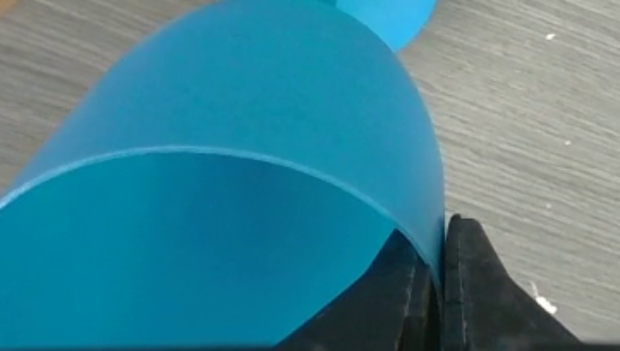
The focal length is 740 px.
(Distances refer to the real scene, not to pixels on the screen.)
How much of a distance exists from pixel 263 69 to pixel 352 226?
2.31 inches

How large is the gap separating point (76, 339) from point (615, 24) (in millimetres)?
211

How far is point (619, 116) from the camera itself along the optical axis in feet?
0.91

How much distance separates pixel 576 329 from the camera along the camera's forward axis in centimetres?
32.9

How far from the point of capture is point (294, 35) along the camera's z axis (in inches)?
5.23

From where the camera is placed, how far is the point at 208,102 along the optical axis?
0.11 m

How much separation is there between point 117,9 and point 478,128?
0.487 feet

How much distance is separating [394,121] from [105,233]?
0.215ft

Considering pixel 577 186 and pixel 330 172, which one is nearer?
pixel 330 172

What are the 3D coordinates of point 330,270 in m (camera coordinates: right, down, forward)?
(0.005, 0.021, 0.167)

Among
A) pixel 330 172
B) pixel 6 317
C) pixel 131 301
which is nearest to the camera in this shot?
pixel 330 172

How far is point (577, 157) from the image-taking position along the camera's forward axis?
0.947ft

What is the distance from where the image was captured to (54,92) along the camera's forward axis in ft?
1.07

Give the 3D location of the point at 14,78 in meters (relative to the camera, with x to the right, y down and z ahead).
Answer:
(-0.118, -0.040, 0.327)

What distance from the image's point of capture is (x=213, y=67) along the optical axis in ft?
0.40

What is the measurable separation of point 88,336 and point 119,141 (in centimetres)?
5.4

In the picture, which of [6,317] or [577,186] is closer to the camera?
[6,317]

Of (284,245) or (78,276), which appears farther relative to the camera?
(284,245)

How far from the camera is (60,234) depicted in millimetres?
148

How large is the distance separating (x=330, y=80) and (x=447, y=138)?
0.593 feet

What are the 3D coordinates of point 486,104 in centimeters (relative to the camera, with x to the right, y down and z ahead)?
(7.0, -2.8, 28.6)

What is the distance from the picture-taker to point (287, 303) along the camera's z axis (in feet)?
0.54

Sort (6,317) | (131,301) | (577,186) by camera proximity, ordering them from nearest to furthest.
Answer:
1. (6,317)
2. (131,301)
3. (577,186)
